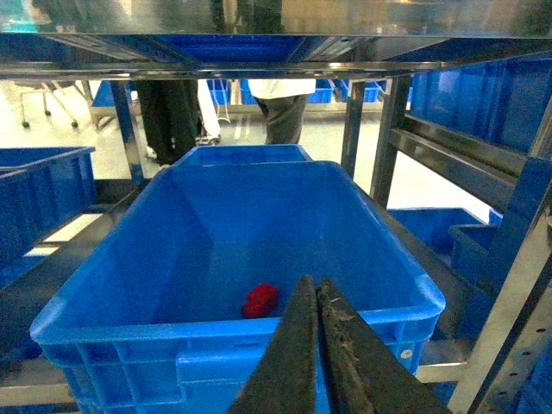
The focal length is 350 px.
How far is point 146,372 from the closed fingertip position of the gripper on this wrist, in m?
0.227

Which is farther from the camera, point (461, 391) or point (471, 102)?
point (471, 102)

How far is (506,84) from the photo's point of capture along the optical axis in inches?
24.81

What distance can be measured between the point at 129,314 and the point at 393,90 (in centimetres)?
86.7

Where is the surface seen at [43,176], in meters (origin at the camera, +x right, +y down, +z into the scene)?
(-0.561, -0.094, 0.818)

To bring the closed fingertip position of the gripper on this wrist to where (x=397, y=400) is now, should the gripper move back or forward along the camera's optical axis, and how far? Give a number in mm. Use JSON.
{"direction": "back", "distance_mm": 40}

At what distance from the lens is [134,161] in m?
1.053

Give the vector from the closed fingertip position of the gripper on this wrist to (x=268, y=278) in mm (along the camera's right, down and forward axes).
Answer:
(-30, 85, 500)

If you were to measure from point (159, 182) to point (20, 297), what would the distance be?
0.272m

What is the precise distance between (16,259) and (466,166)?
921 mm

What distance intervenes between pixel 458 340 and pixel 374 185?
0.672m

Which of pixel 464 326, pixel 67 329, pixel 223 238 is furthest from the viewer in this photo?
pixel 223 238

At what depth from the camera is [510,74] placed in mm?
623

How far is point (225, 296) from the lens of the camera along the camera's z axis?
0.558 metres

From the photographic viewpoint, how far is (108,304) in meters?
0.355

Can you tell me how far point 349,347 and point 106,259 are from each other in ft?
1.151

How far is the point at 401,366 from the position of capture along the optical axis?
69 millimetres

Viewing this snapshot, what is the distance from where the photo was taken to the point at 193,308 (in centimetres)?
53.0

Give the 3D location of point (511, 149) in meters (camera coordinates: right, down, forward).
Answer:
(0.404, -0.116, 0.601)

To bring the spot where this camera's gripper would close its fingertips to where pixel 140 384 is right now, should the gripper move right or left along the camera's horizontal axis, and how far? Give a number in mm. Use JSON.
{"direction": "left", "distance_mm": 122}

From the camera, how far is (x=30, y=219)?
2.504 feet

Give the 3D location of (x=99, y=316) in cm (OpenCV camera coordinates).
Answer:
(-17.4, 9.8, 33.4)

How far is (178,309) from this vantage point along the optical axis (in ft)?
1.722

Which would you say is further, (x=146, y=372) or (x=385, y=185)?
(x=385, y=185)

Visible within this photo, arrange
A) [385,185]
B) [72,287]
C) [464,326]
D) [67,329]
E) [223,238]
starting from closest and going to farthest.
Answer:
[67,329], [72,287], [464,326], [223,238], [385,185]

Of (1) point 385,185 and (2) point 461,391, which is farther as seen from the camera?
(1) point 385,185
